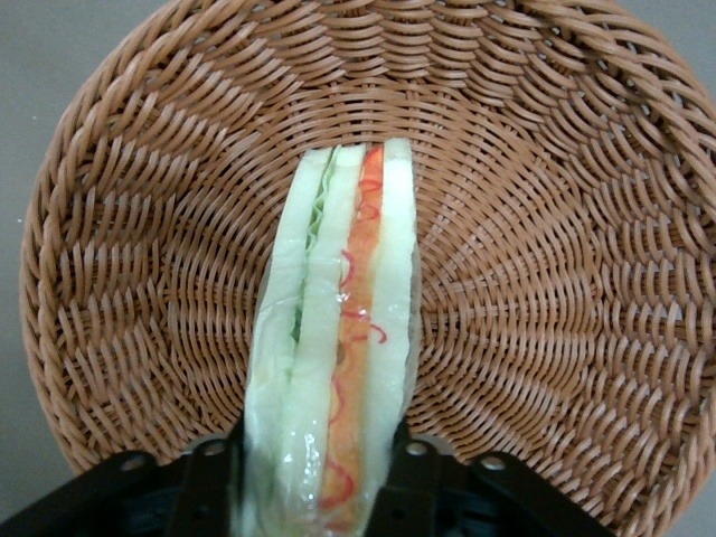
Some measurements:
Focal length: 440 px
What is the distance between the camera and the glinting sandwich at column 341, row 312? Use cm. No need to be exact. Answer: ~14cm
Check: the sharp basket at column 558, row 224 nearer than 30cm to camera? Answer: Yes
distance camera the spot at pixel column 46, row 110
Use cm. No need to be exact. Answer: ~21cm
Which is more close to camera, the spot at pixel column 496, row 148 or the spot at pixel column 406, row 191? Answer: The spot at pixel column 406, row 191
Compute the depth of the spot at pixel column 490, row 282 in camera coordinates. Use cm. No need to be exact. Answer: ~21cm
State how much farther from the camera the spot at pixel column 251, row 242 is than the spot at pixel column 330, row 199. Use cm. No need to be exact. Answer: ~5cm
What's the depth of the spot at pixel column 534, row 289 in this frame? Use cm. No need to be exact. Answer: ~20cm
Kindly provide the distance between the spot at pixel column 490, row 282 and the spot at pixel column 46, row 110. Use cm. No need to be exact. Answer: ~23cm
